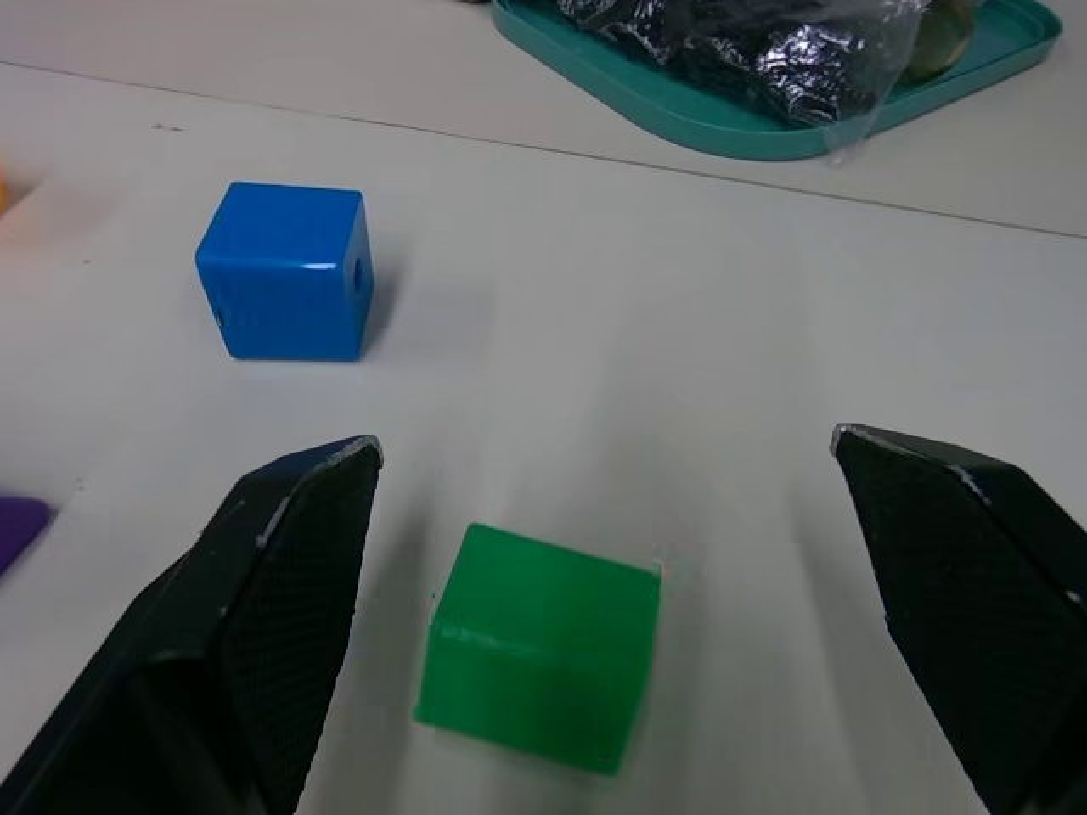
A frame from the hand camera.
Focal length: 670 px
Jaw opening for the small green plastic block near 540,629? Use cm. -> 2.9 centimetres
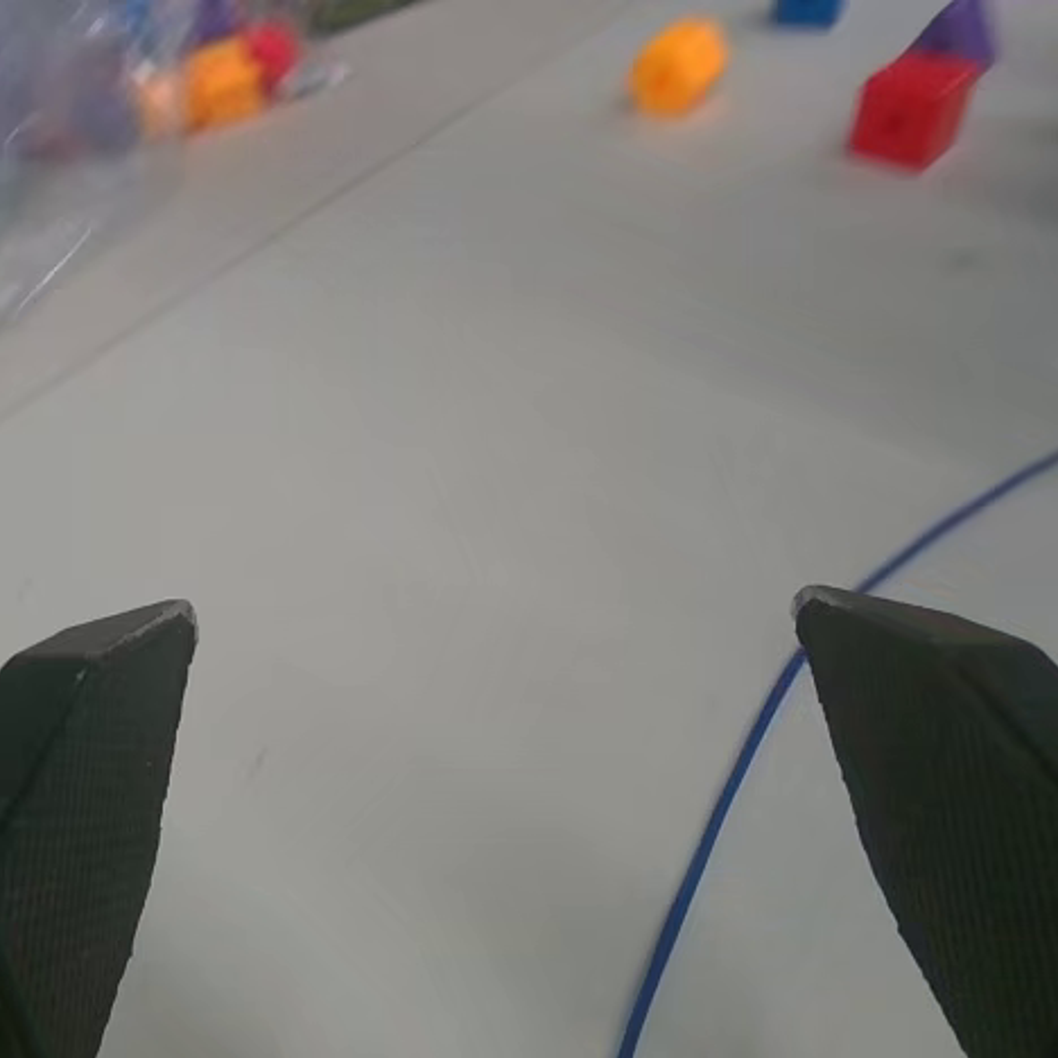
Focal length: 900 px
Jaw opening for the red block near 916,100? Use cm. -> 3.8 centimetres
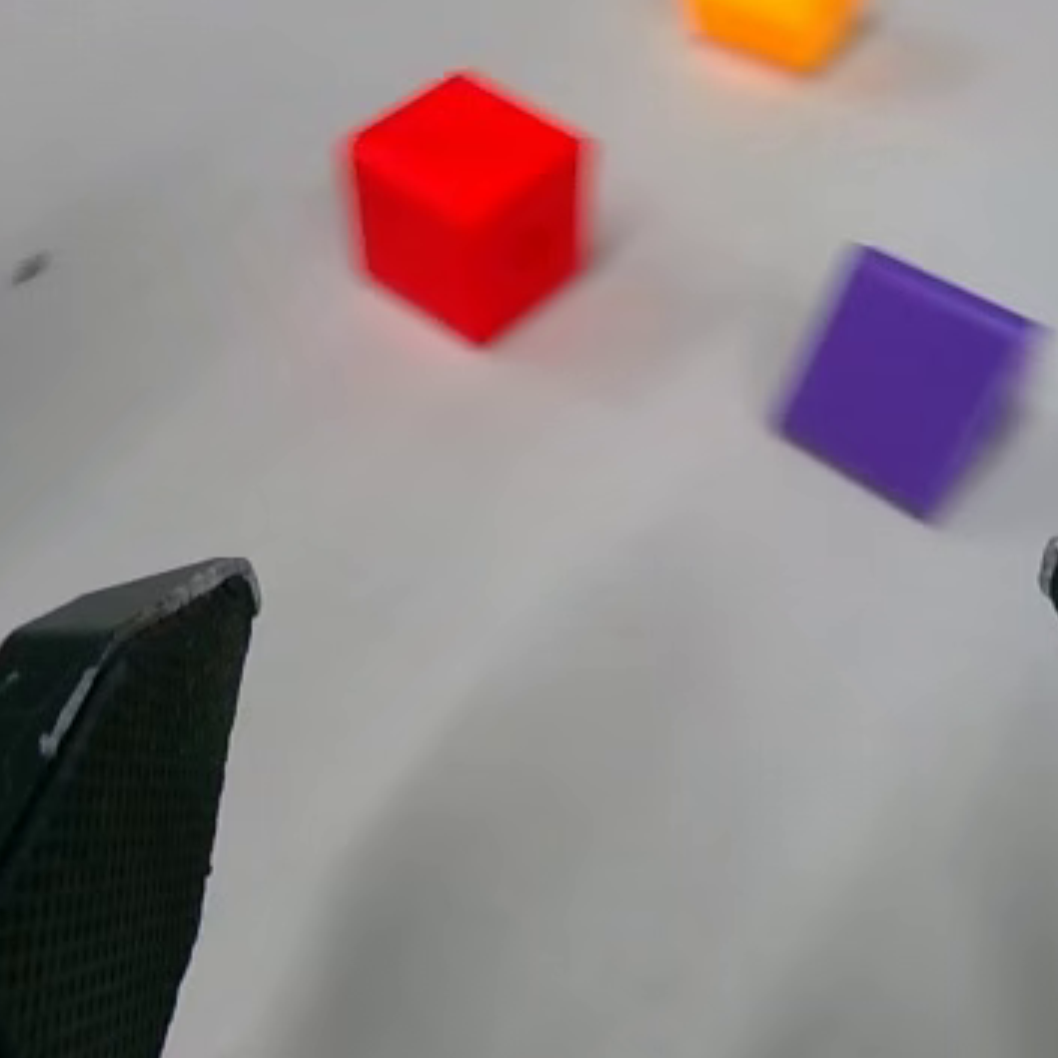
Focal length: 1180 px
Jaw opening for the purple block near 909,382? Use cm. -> 2.9 centimetres
